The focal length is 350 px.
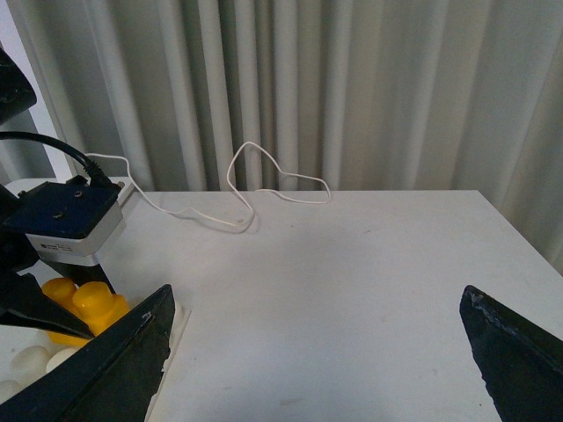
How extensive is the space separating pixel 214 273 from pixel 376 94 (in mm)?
372

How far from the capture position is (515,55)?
49.4 cm

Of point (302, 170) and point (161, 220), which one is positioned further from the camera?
point (302, 170)

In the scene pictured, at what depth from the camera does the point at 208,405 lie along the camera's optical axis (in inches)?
10.68

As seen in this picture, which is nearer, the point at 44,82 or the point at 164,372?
the point at 164,372

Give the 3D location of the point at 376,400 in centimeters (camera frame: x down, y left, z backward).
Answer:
(14.5, -7.4, -27.2)

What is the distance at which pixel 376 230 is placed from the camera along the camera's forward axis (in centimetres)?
47.3

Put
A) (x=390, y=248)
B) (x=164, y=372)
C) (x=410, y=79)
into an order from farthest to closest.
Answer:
(x=410, y=79) → (x=390, y=248) → (x=164, y=372)

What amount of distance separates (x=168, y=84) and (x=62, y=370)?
551 mm

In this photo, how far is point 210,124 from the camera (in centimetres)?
56.6

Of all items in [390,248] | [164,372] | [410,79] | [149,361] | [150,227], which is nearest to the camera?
[149,361]

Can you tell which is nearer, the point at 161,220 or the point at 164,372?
the point at 164,372

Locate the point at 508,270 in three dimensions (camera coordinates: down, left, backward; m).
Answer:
(0.064, -0.263, -0.402)

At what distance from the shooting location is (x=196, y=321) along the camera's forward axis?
34.5 centimetres

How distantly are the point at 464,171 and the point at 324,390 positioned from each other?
0.49 m

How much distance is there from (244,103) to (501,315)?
0.49 metres

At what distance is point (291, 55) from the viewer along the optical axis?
0.49m

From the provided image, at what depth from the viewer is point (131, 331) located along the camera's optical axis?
0.08m

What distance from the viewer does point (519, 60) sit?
49.2 centimetres

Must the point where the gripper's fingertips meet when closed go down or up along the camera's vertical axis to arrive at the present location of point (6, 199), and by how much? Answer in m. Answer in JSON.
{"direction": "up", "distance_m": 0.033}

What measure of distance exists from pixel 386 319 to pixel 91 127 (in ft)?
1.80

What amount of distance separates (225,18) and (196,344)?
424 mm

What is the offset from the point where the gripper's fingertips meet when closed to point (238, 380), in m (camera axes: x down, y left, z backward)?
(0.115, 0.044, -0.189)

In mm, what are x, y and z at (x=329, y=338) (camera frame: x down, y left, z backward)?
(115, -44, -324)

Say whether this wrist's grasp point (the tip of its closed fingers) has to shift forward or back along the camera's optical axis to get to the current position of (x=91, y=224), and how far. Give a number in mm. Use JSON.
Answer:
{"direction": "forward", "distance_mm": 114}

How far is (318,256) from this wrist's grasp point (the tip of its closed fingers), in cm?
33.1

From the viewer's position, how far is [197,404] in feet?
0.89
